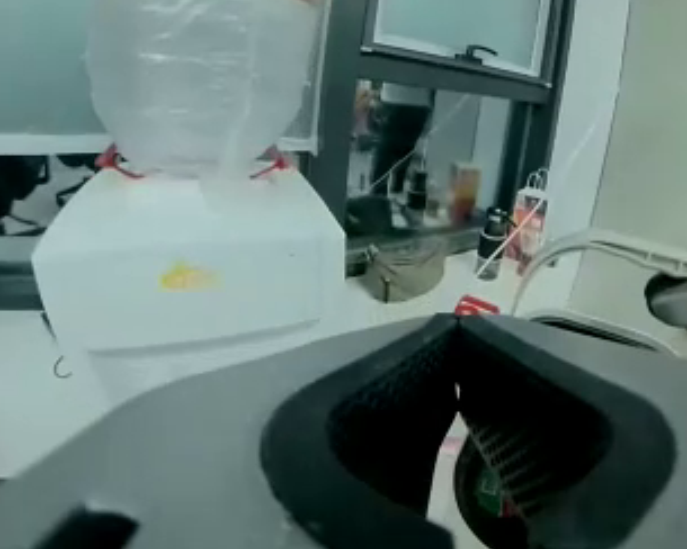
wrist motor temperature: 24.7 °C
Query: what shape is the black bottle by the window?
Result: It's roughly cylindrical and stands upright.
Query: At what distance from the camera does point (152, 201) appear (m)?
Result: 0.353 meters
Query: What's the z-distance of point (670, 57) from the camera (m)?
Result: 0.587 meters
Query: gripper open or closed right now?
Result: The tips look to be together or nearly so, so it looks closed, though there's a gap between the jaws lower down.
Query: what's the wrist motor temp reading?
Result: The wrist motor is reading 24.7 °C.
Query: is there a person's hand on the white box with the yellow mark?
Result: No, nobody's hand is on it.
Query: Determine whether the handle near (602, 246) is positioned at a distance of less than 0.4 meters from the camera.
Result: Yes
